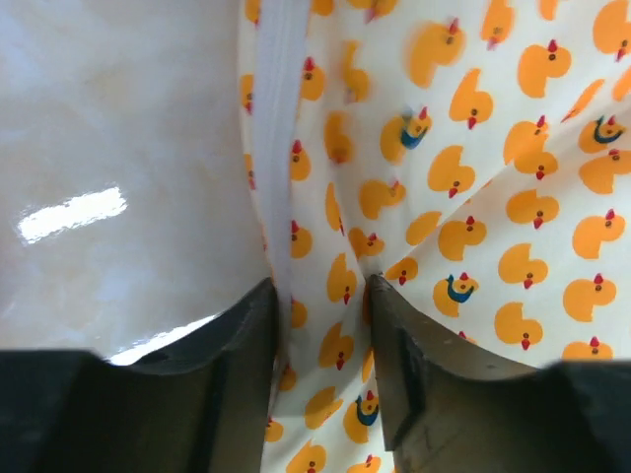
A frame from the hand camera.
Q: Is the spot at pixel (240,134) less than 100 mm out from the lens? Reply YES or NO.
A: NO.
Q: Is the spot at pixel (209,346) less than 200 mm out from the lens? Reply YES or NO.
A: YES.
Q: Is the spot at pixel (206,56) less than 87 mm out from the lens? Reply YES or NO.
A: NO.
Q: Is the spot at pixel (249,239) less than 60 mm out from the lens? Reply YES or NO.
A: NO.
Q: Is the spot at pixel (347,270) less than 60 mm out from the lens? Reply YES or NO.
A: NO.
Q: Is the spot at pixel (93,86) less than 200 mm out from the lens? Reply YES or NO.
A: YES.
